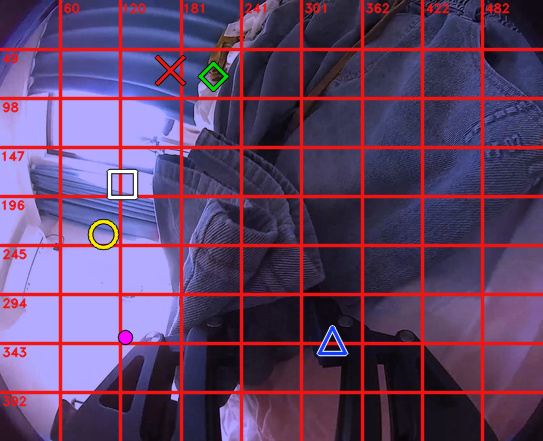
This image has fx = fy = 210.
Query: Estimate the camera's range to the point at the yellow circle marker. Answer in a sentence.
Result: Its depth is about 1.628 metres.
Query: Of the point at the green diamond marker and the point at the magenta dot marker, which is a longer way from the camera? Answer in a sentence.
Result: My answer is the point at the magenta dot marker.
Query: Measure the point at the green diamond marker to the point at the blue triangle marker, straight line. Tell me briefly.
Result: roughly 1.201 metres
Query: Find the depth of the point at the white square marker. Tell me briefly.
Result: Approximately 1.407 metres.
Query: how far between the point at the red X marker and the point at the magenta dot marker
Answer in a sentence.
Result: They're about 2.005 metres apart.
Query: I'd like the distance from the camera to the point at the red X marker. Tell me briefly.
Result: About 0.917 metres from the camera.
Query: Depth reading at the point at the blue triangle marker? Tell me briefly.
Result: About 0.067 metres.
